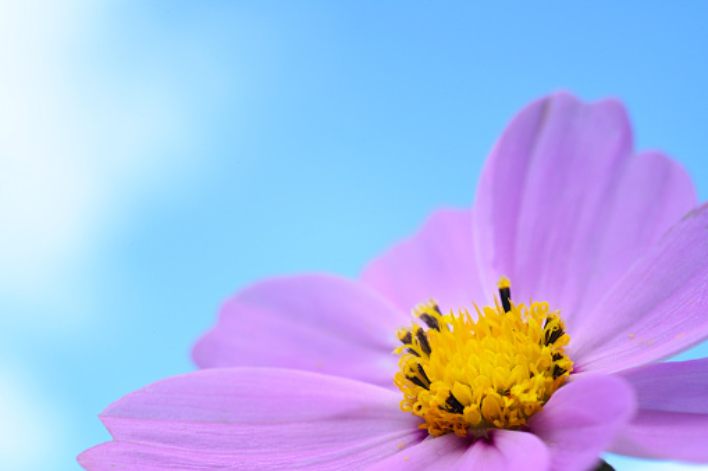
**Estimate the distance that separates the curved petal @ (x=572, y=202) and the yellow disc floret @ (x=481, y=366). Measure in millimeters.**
about 22 mm

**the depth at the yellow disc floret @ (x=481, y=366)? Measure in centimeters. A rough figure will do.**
about 10 cm

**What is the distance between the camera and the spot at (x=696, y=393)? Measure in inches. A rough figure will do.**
about 3 in

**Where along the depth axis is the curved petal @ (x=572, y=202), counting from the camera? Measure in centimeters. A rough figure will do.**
about 11 cm

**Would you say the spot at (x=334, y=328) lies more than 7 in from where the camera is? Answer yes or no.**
no

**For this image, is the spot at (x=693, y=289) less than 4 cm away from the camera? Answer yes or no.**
no

